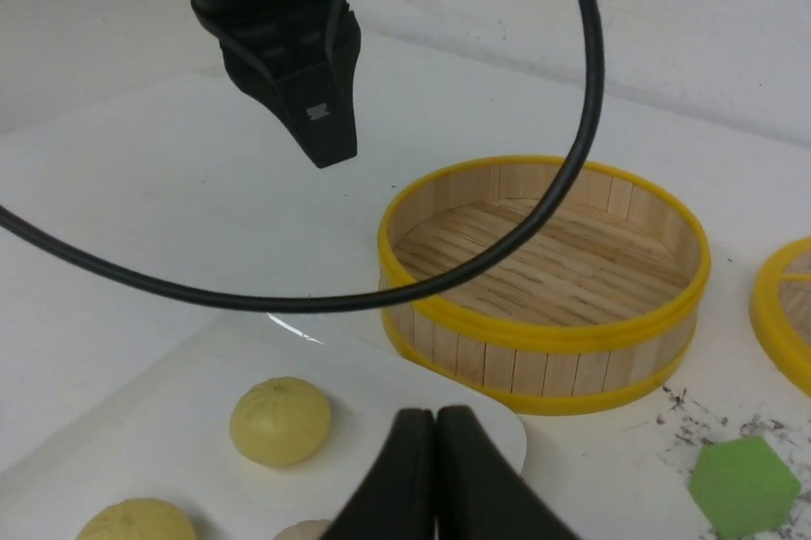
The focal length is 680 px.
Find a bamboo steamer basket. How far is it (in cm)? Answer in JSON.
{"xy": [562, 332], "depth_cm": 38.3}
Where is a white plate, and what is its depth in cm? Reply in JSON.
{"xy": [145, 448], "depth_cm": 40.8}
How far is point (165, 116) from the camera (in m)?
0.840
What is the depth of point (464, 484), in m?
0.088
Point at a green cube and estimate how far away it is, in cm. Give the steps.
Position in the image: (746, 486)
Opposite edges: (704, 513), (780, 460)
Span in pixels = √((780 - 704)² + (513 - 460)²) = 93 px
Physical span ≈ 4.7 cm
Depth = focal length × physical span / span in pixels = 680 × 4.7 / 93 = 34.4 cm
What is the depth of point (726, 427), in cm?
40.8
